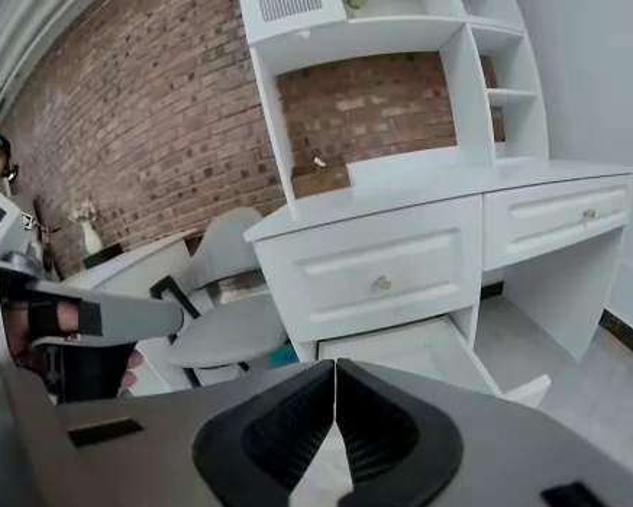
> Where along the depth axis is the spot at (330, 252), counting from the camera? Reply in plain English.
Roughly 35.0 cm from the viewpoint.
> What distance is there between the small knob seen at (378, 284) and the spot at (330, 252)? Reply in plain English.
Looks like 9.4 cm.
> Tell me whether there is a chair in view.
Yes, a grey one.
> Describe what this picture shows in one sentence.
A gripper with black jaws is in front of a white desk with shelves and an open lower drawer, with a grey chair beside it and a brick wall behind.
> Report the depth value at the spot at (346, 320). Reply in plain English.
I'd estimate 39.4 cm.
> i need the depth for the small knob seen at (378, 284)
Reply in plain English.
That's 34.5 cm.
